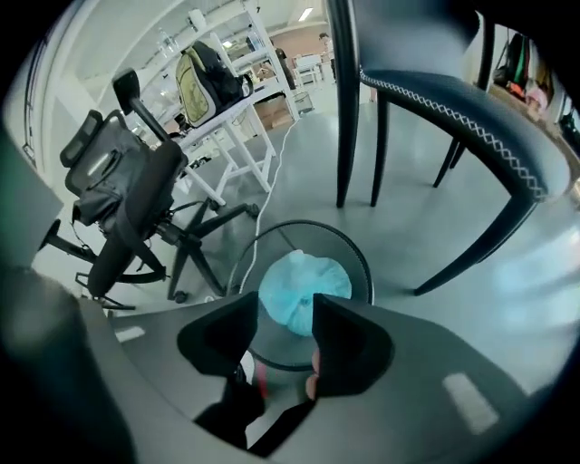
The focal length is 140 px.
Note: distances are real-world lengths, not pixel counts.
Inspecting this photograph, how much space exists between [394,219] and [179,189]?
76.87 inches

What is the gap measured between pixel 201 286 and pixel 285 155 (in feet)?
3.031

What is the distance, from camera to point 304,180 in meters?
0.673

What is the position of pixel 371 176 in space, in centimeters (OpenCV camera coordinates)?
(37.5, -22.8, 53.9)

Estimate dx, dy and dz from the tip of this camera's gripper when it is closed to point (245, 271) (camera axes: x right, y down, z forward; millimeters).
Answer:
(-170, 132, 437)

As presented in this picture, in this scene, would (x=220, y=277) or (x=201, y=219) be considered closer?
(x=220, y=277)

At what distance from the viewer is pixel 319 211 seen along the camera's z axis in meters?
0.553

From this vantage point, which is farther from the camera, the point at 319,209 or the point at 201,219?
the point at 201,219

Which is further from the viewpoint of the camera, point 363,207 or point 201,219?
point 201,219

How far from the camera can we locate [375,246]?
40.3cm

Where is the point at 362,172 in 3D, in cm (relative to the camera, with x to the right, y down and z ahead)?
(34.6, -25.3, 56.6)

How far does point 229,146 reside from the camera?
1.388m

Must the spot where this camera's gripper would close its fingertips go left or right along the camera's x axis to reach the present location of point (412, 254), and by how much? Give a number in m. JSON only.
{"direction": "right", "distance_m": 0.406}

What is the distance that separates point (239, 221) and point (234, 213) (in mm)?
112

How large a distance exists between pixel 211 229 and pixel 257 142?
98.7 cm

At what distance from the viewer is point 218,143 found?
2.706ft

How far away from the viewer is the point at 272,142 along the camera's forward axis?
3.349 feet

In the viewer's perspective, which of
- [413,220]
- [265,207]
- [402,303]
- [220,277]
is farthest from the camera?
[265,207]

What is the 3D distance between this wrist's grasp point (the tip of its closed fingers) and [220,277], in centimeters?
58.7

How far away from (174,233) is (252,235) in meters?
0.327

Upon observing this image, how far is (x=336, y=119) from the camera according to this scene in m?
0.928

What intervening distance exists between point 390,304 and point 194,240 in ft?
2.572

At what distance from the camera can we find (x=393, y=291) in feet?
1.062

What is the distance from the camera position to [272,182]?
756mm

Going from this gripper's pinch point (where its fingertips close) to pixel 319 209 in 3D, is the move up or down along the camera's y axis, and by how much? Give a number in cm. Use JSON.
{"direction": "up", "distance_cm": 12.5}

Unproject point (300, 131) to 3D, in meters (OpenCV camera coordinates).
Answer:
(0.104, -0.767, 0.972)

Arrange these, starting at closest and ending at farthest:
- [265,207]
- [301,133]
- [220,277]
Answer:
[220,277] → [265,207] → [301,133]
